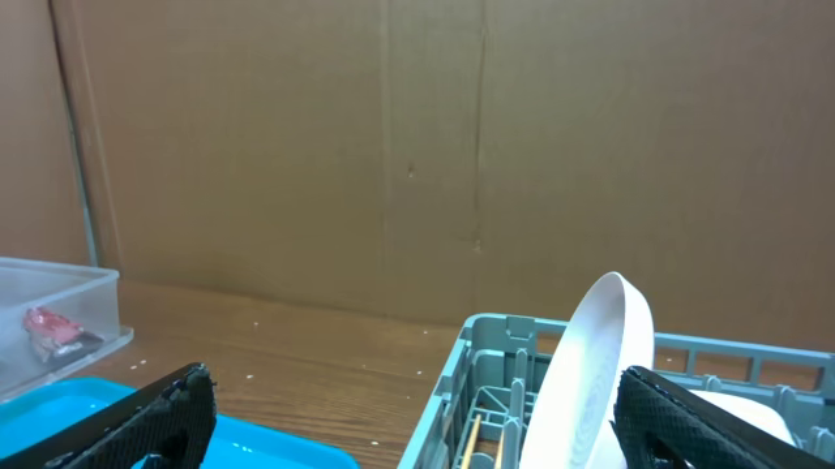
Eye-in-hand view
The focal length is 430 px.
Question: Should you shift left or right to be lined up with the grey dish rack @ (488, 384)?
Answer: Right

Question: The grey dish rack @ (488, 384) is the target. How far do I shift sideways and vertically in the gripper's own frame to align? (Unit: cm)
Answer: 8.1 cm to the right, then 27.7 cm down

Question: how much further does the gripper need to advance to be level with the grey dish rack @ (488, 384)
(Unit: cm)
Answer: 28.5 cm

